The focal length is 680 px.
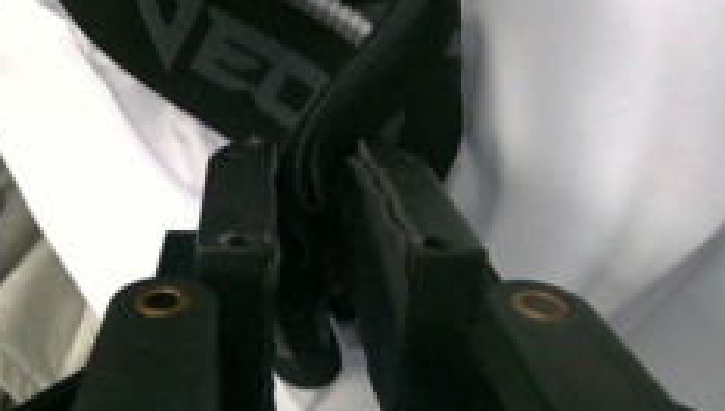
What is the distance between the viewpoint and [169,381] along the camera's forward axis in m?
0.057

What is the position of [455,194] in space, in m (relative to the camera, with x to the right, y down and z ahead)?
(0.018, -0.002, 0.141)

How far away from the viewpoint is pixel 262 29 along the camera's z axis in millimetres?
126

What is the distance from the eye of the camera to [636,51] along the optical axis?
0.448 feet

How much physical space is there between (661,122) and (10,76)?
0.579 ft

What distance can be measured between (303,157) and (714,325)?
0.074m

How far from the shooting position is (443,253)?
0.072m

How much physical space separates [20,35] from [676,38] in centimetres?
18.0

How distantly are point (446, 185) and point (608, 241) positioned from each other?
0.031 meters

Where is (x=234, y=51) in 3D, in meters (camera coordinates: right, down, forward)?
(-0.025, -0.030, 0.129)

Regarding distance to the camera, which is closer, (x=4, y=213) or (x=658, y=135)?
(x=658, y=135)

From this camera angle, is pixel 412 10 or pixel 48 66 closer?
pixel 412 10

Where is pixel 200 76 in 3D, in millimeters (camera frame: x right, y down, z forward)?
(-33, -27, 135)

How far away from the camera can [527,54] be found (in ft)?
0.471

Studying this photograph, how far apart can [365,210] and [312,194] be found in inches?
0.44

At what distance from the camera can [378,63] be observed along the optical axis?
95 mm

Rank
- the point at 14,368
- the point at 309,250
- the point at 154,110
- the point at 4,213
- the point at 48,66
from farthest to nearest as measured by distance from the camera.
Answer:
1. the point at 4,213
2. the point at 14,368
3. the point at 48,66
4. the point at 154,110
5. the point at 309,250

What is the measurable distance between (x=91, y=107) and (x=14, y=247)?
4.94 inches

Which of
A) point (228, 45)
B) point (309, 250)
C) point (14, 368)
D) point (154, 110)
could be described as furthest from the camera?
point (14, 368)

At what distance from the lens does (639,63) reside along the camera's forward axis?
0.136 m

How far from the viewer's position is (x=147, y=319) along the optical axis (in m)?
0.065

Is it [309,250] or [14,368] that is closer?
[309,250]

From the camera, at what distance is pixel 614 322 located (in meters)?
0.126
